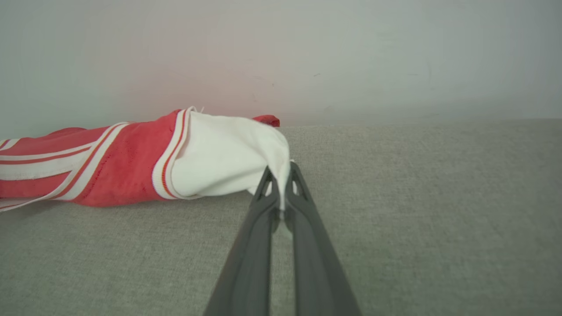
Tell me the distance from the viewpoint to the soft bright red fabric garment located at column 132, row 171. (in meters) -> It's roughly 0.166 m from the lens.
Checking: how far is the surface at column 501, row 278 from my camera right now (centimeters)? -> I'd estimate 11.8 cm.
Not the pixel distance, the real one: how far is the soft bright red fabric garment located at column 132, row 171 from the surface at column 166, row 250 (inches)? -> 2.6 in or so.
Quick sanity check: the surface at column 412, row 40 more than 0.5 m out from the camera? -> no
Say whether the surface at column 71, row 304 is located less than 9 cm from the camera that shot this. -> no
